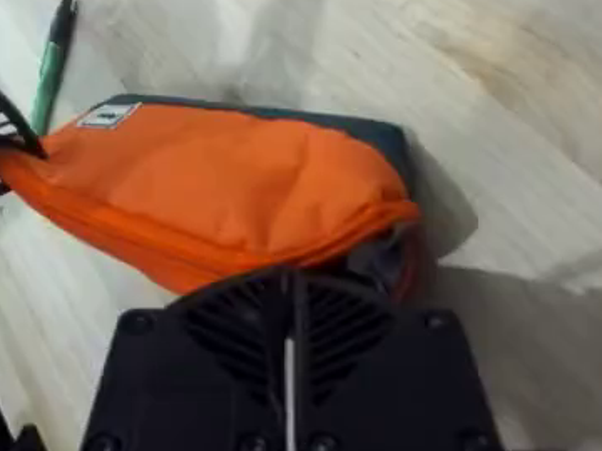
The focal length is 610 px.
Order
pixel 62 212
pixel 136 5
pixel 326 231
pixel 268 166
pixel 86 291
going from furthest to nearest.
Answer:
pixel 86 291 > pixel 136 5 > pixel 62 212 > pixel 268 166 > pixel 326 231

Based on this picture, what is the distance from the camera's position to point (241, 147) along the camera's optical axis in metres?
0.239

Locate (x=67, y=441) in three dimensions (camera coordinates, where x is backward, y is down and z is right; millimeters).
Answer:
(-453, 162, -175)

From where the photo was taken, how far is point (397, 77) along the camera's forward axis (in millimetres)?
263

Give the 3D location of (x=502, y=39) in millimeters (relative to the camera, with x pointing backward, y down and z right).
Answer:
(-234, -71, 76)

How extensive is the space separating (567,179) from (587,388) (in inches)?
2.96

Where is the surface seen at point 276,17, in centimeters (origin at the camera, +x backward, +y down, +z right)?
(-30.4, -10.4, -1.2)

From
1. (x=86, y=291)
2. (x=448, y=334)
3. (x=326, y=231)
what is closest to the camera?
(x=448, y=334)

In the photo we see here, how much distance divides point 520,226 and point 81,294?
0.314 meters

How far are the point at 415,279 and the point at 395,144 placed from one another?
5.6cm

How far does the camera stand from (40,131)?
44.7 cm

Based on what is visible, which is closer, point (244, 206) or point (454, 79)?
point (244, 206)

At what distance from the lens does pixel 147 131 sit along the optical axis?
27.5cm

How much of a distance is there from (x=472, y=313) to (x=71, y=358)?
1.026ft

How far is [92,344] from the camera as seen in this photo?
1.391 feet

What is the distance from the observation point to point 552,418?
229 mm

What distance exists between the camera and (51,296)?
0.456 meters

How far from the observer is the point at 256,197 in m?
0.217

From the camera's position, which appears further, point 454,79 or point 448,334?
point 454,79

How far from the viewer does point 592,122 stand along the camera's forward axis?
21.6cm

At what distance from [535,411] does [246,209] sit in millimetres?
133

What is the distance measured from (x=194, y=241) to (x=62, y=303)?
0.267 metres

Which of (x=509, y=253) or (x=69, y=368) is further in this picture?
(x=69, y=368)
